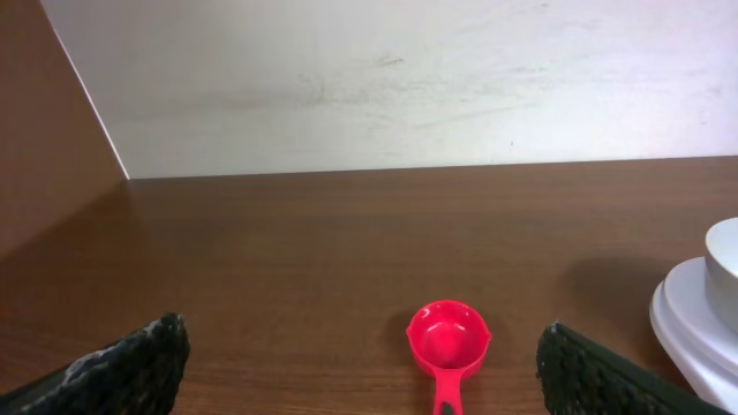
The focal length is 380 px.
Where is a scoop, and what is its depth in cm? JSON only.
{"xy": [450, 334], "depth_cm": 29.6}
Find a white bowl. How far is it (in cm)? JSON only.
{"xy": [721, 240], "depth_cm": 25.9}
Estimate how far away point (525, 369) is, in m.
0.28
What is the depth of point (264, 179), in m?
0.64
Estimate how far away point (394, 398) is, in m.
0.27
